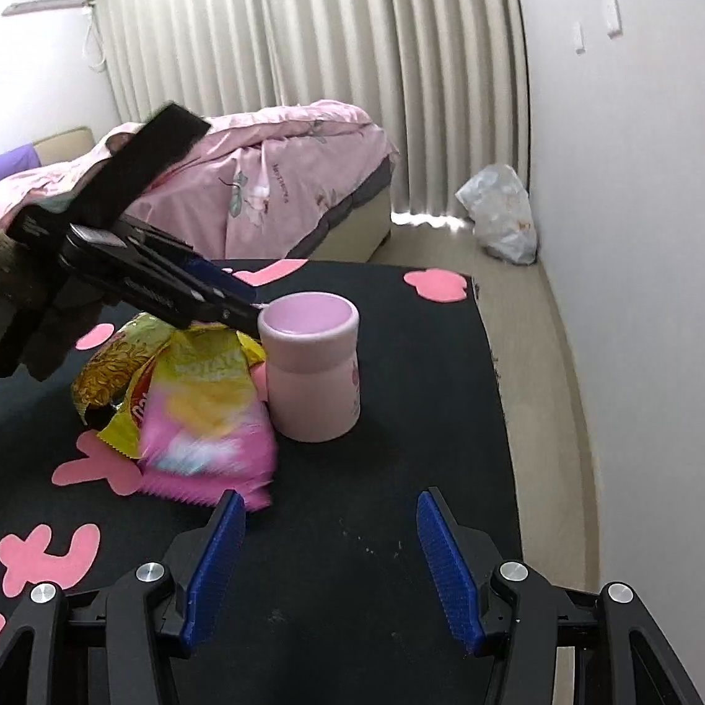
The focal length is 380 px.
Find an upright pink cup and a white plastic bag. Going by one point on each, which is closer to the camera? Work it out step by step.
Upright pink cup: pixel (315, 370), depth ≈ 17.8 cm
White plastic bag: pixel (499, 215), depth ≈ 137.4 cm
Depths: 17.8 < 137.4
Answer: upright pink cup
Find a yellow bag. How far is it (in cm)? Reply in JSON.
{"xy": [206, 383], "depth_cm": 20.0}
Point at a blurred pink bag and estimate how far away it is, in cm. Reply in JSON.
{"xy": [206, 457], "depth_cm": 17.1}
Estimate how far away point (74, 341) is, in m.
0.208
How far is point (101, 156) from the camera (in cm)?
40.8
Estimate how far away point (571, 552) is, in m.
0.568
